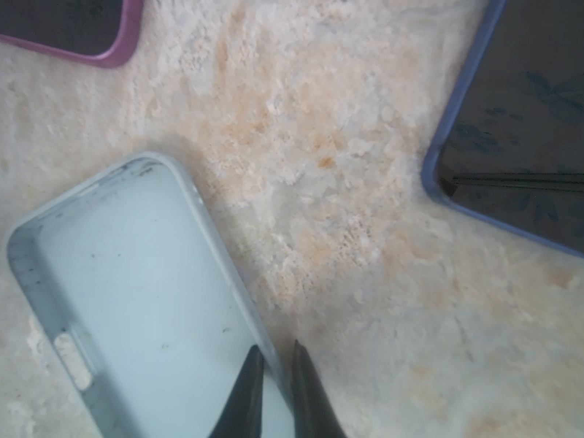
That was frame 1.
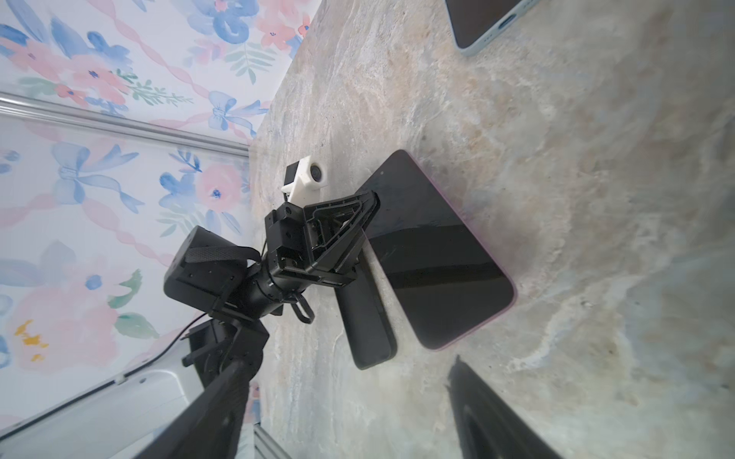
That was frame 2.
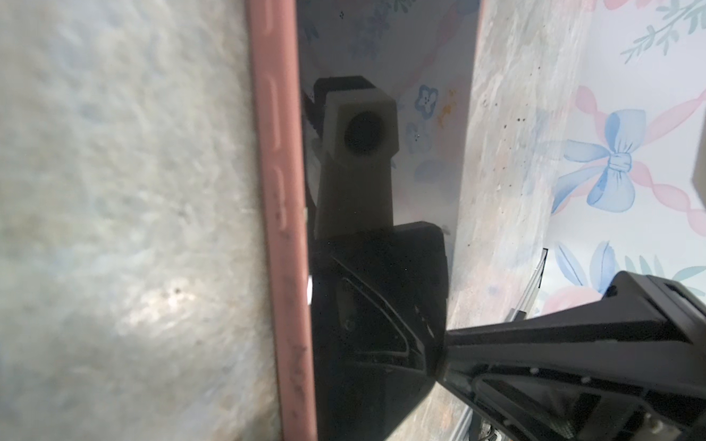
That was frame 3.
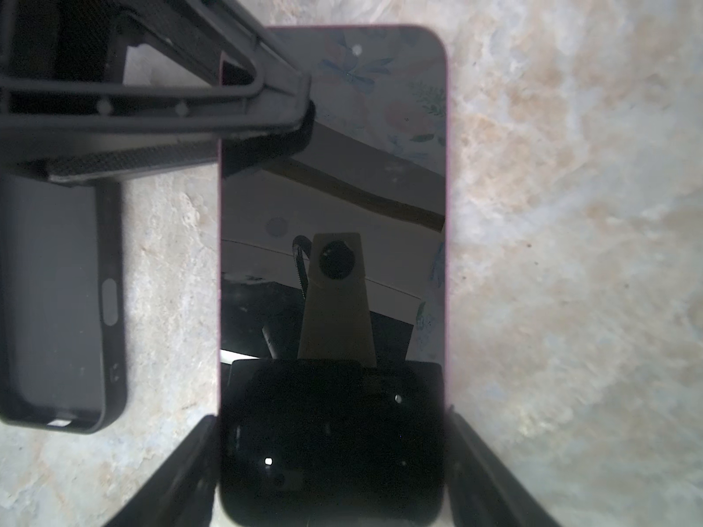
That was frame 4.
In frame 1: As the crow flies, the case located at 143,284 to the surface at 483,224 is 5.1 inches.
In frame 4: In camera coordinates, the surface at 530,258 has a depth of 3.8 inches.
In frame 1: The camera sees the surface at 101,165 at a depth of 3.5 inches.
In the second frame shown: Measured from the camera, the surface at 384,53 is 11.7 inches away.
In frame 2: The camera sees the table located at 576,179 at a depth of 6.1 inches.
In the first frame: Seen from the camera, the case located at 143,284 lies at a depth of 3.7 inches.
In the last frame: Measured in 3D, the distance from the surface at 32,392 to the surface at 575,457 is 9.0 inches.
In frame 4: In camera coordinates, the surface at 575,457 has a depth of 3.7 inches.
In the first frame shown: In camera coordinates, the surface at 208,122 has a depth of 3.4 inches.
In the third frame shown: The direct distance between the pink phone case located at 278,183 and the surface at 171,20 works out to 1.1 inches.
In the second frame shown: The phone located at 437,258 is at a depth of 7.5 inches.
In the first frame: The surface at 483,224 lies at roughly 3.6 inches from the camera.
